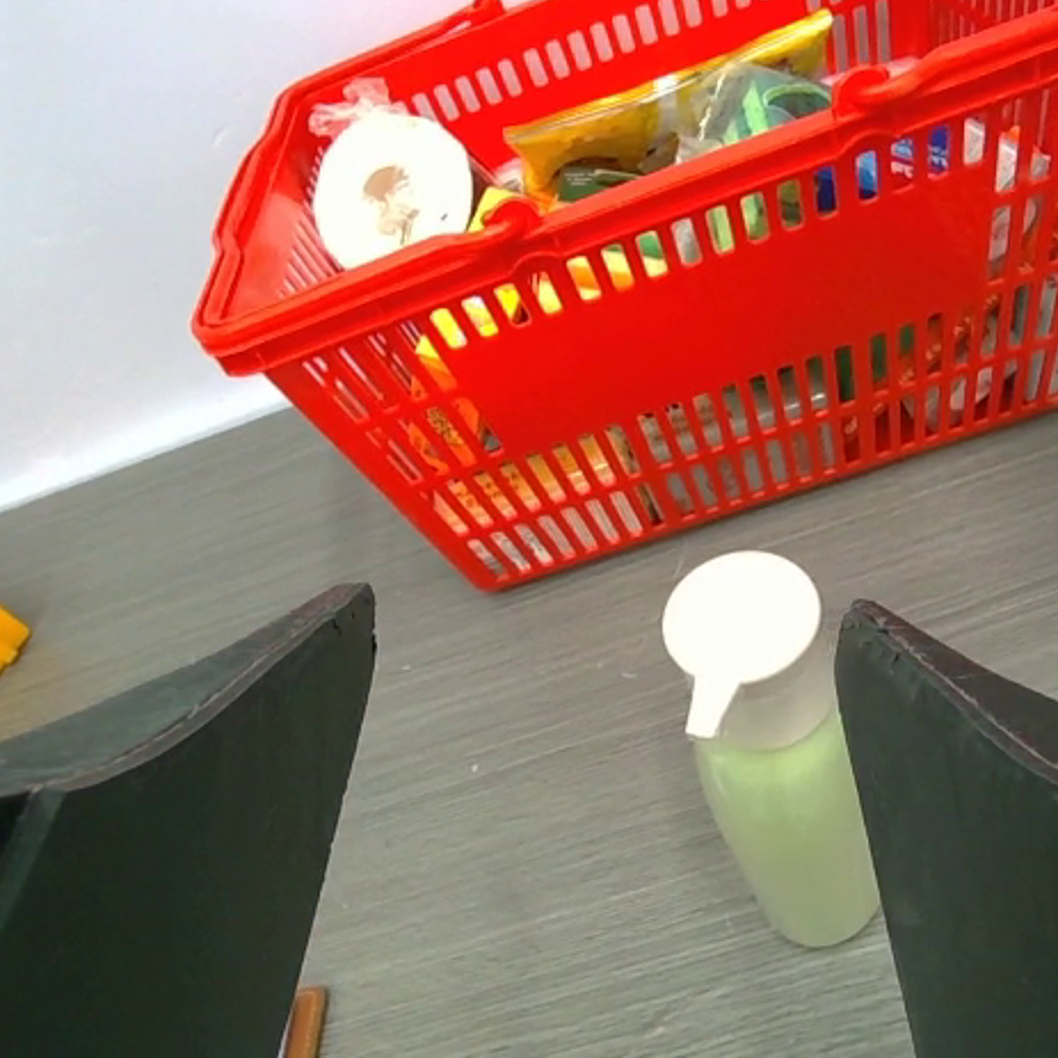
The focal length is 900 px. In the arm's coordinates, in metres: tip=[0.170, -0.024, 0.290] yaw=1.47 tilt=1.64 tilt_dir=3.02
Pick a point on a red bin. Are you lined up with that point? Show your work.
Red bin: at (919, 309)
Going straight down, the gripper lands at: (848, 1041)
Error right in the picture ≈ 0.099 m
Error up in the picture ≈ 0.280 m
Picture right, in the arm's axes = (cos(yaw), sin(yaw)) = (cos(1.47), sin(1.47)) = (0.101, 0.995)
Picture up, in the arm's axes = (-sin(yaw), cos(yaw)) = (-0.995, 0.101)
Move = error right · picture right + error up · picture up = 0.099 · (0.101, 0.995) + 0.280 · (-0.995, 0.101) = (-0.269, 0.127) m
Target = tip + move = (0.170, -0.024) + (-0.269, 0.127) = (-0.099, 0.103) m
Length of the move = √((-0.269)² + 0.127²) = 0.297 m
Lined up (within 0.02 m)? 0.297 ≥ 0.02, so no
